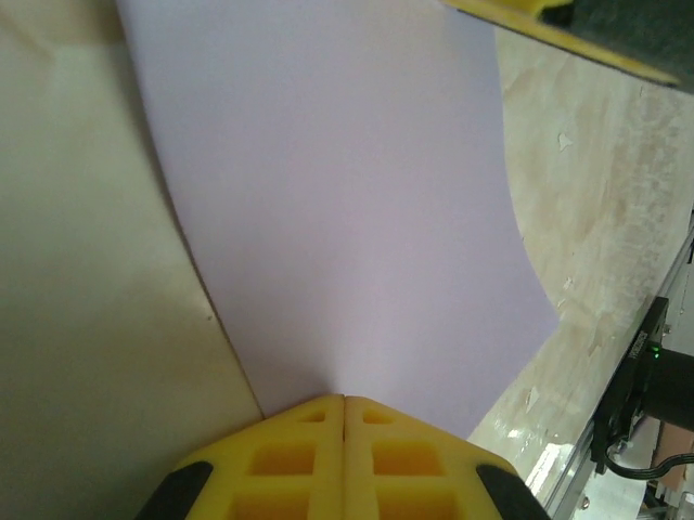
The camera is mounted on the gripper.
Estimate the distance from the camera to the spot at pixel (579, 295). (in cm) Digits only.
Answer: 22.0
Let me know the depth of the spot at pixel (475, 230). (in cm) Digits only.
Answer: 12.5
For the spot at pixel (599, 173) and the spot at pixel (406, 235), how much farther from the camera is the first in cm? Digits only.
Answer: 10.2
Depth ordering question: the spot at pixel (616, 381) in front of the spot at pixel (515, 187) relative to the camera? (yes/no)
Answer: No
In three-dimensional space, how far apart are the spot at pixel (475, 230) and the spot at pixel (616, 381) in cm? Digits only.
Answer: 29.9
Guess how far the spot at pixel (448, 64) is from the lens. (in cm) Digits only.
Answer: 10.1
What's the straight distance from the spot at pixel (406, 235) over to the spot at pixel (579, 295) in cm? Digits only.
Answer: 16.2
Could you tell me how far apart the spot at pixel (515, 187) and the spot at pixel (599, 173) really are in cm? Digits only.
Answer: 9.4
